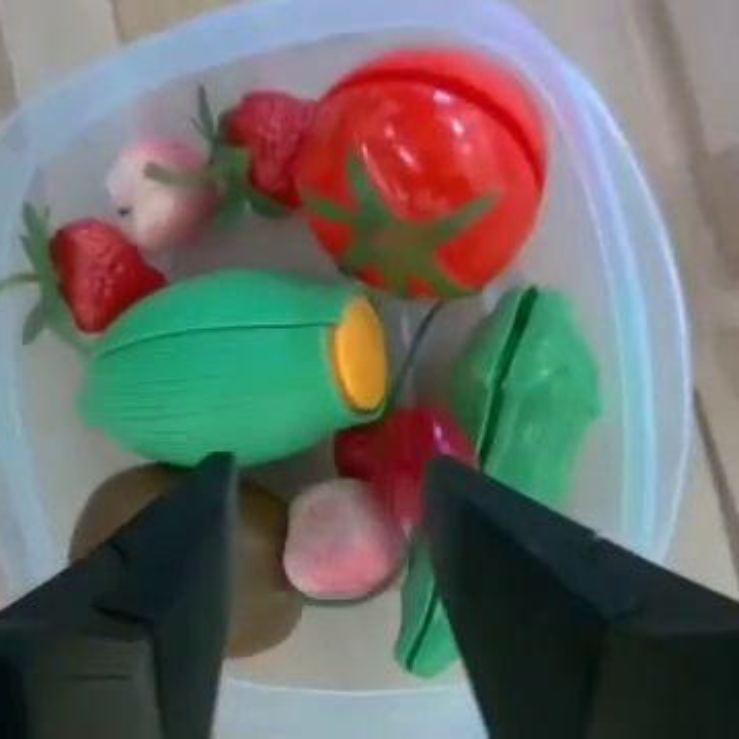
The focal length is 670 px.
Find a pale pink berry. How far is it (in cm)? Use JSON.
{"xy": [343, 538], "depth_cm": 15.7}
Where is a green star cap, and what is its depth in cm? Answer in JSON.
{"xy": [401, 249], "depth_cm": 14.0}
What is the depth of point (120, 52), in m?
0.211
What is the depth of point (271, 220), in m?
0.178
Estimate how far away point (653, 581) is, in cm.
6.5
